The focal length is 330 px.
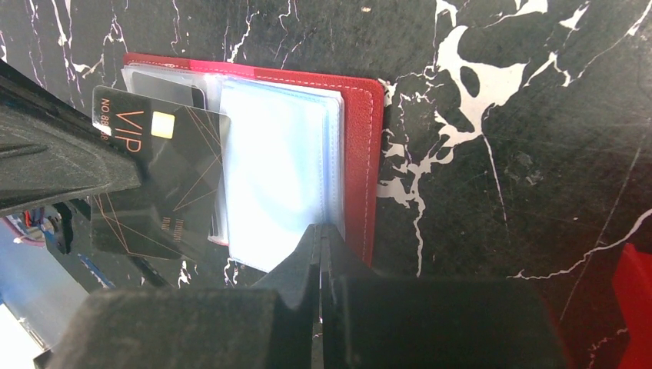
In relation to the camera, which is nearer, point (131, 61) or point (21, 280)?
point (131, 61)

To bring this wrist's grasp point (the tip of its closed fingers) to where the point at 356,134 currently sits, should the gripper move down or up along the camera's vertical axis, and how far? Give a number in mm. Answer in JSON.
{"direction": "up", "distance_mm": 39}

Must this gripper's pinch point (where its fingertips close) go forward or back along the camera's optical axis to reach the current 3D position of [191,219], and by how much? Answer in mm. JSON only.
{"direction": "forward", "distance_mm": 21}

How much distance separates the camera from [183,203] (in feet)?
0.54

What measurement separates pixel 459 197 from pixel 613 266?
0.163 feet

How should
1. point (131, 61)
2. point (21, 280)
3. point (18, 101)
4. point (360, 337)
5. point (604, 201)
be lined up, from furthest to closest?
1. point (21, 280)
2. point (131, 61)
3. point (18, 101)
4. point (604, 201)
5. point (360, 337)

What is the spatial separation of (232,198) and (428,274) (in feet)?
0.33

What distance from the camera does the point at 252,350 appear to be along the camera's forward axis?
0.03 meters

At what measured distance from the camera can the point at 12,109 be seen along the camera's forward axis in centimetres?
11.9

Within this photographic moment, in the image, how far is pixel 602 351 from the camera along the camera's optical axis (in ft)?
0.38

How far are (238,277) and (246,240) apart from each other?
1.98 inches

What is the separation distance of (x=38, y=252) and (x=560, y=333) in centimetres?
57.0

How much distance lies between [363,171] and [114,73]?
173 millimetres

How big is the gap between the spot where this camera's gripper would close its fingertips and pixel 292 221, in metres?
0.02

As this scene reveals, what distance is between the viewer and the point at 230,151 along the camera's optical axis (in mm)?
157

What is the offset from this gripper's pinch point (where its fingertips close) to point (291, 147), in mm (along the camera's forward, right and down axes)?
(-10, -13, -36)

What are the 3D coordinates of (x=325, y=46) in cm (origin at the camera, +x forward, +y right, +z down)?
(12.6, 0.0, -5.4)

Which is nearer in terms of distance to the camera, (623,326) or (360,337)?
(360,337)

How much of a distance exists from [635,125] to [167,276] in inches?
11.36

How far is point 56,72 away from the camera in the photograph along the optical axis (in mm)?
240

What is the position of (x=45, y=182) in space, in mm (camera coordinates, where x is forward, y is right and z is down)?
(135, -115, -2)

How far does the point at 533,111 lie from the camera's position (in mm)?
100

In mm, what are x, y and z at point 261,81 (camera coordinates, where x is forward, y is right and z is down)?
(142, -28, -45)

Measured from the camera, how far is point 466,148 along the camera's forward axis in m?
0.11

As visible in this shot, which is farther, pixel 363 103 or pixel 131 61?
pixel 131 61

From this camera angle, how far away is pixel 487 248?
12.2 centimetres

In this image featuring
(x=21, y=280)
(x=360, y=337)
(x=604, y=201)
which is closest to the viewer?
(x=360, y=337)
